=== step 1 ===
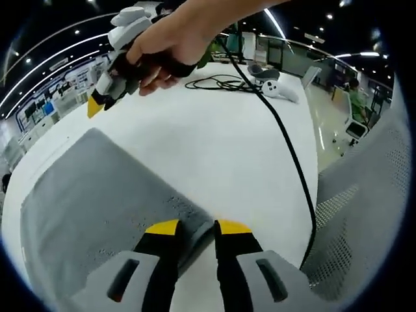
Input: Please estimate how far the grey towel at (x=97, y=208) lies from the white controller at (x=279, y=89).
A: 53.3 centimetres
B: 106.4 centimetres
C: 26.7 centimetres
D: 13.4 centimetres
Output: A: 53.3 centimetres
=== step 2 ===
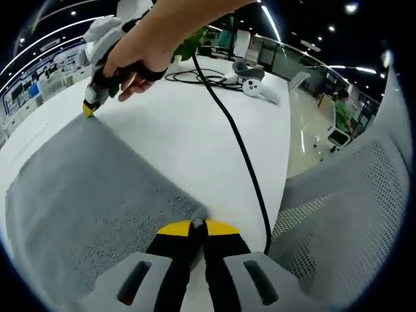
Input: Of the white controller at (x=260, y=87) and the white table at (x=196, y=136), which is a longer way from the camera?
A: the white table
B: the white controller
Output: B: the white controller
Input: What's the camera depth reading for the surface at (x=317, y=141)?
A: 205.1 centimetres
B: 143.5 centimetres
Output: A: 205.1 centimetres
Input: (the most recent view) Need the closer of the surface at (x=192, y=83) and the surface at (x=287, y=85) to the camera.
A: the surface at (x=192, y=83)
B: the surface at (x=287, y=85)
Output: A: the surface at (x=192, y=83)
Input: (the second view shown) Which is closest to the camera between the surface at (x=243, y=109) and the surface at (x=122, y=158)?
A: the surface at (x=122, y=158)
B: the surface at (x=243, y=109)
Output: A: the surface at (x=122, y=158)
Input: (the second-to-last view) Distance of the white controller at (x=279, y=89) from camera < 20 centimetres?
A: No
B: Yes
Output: A: No
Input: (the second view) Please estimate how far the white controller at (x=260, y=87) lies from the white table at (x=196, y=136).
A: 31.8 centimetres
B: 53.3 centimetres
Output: A: 31.8 centimetres
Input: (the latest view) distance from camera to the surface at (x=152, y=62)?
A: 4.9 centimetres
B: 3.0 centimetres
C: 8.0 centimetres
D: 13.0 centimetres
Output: D: 13.0 centimetres
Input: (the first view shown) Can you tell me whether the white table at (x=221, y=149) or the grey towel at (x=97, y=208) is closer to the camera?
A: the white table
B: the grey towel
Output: B: the grey towel
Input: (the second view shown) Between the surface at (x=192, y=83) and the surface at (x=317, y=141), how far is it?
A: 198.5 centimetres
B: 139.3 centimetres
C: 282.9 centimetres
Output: C: 282.9 centimetres
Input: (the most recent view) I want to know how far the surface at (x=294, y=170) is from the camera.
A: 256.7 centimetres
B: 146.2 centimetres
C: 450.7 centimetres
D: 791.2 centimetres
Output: B: 146.2 centimetres
